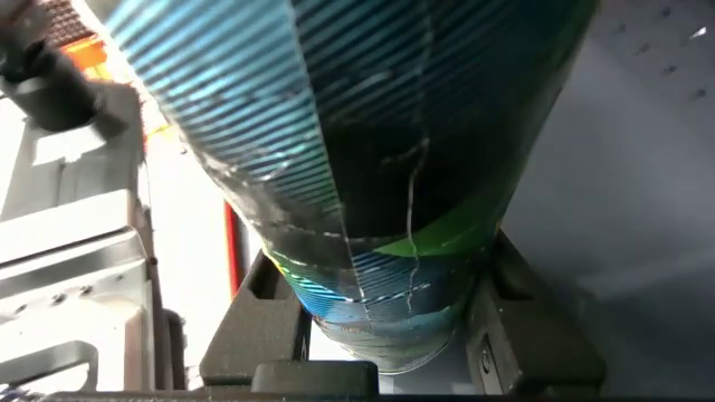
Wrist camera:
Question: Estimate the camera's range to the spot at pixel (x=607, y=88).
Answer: roughly 276 mm

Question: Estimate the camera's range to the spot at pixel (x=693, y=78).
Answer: roughly 226 mm

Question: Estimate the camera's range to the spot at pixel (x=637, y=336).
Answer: roughly 183 mm

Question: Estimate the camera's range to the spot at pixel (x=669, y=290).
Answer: roughly 193 mm

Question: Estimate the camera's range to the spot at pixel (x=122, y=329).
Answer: roughly 314 mm

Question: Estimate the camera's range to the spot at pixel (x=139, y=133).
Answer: roughly 469 mm

